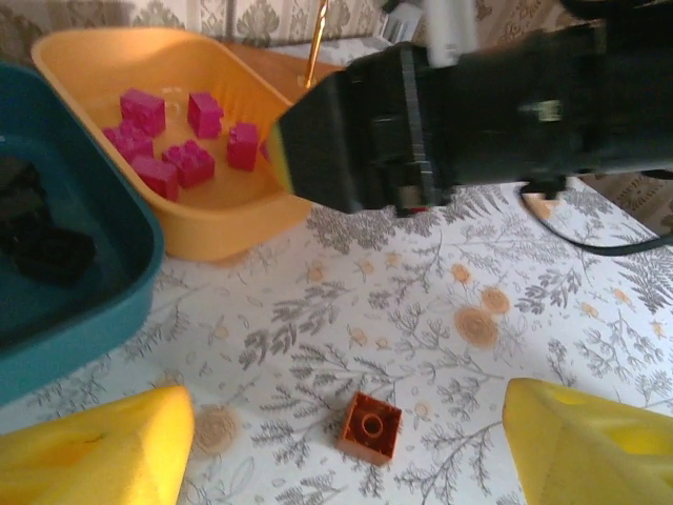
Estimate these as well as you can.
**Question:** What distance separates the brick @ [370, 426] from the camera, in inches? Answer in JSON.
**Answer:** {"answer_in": 9.9}

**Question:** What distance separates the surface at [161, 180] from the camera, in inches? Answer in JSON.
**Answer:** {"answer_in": 12.0}

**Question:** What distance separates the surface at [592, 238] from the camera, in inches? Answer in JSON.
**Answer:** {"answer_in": 18.8}

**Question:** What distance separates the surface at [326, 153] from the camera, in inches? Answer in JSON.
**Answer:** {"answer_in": 7.0}

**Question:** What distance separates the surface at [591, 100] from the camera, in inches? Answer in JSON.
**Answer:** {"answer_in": 5.4}

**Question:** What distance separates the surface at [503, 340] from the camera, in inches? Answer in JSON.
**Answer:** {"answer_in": 13.5}

